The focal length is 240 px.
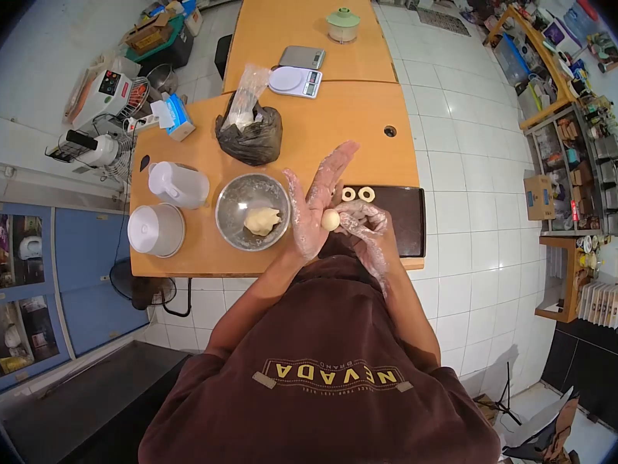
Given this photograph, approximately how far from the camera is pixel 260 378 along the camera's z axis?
0.21 metres

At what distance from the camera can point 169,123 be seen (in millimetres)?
719

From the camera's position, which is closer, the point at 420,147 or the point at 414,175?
the point at 414,175

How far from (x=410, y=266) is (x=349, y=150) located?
1.880ft

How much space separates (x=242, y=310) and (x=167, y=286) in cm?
156.6

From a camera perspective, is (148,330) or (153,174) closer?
(153,174)

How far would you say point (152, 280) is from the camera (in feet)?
4.51

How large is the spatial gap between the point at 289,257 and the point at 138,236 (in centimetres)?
68.0

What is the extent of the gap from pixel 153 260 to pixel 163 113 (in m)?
0.59

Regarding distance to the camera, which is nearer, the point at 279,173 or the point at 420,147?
the point at 279,173

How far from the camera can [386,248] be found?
13.21 inches

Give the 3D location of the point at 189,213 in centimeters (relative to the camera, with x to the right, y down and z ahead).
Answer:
(-45.1, -7.1, 81.3)

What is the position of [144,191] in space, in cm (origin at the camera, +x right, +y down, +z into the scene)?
(-69.9, -17.7, 82.5)

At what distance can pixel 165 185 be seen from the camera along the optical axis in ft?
2.00

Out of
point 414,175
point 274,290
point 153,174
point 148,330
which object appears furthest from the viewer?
point 148,330

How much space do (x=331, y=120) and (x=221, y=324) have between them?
739 millimetres

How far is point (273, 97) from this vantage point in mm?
782

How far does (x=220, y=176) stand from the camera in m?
0.81

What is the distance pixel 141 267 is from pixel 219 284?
811 mm

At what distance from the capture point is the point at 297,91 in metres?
0.78

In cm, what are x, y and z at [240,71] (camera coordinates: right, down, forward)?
(-28.6, -67.5, 80.1)

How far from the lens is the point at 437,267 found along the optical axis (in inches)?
56.04

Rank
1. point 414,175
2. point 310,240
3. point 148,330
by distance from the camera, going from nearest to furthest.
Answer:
point 310,240, point 414,175, point 148,330
